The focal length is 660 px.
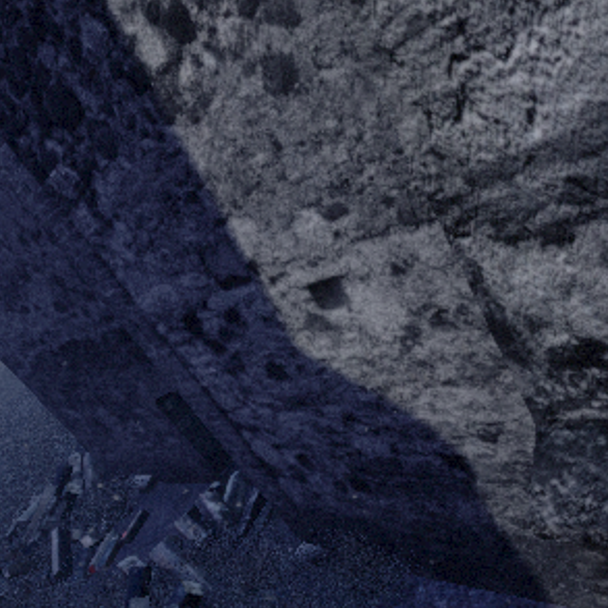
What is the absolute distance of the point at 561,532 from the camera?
127 centimetres

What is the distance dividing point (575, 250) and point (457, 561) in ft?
11.9

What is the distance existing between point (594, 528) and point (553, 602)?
10.1ft

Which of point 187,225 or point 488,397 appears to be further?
point 187,225

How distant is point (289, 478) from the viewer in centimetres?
504

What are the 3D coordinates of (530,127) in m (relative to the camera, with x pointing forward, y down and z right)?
(1.08, -0.26, 0.36)

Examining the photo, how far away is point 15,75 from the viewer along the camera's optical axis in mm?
4014

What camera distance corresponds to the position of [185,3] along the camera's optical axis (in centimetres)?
291

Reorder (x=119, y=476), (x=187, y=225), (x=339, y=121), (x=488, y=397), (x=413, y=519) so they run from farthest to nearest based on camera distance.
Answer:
(x=119, y=476), (x=413, y=519), (x=187, y=225), (x=488, y=397), (x=339, y=121)

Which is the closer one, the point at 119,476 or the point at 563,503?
the point at 563,503

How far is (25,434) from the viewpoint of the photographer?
1662cm

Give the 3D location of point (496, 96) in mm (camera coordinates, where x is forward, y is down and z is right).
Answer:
(1091, -307, 304)

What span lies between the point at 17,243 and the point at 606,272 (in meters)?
7.00

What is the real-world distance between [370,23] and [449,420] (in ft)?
8.21

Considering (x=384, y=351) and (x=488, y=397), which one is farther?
(x=384, y=351)

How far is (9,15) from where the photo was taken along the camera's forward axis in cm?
371

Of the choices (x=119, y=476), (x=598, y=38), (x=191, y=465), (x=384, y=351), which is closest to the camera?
(x=598, y=38)

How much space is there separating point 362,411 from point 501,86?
292 centimetres

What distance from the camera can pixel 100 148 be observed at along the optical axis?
3.91 m

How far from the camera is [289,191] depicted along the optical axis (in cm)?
314

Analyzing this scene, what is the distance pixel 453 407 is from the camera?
10.8ft

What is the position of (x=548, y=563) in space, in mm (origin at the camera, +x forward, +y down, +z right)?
(3539, 1508, 1428)

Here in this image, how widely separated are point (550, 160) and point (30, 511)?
11055 mm
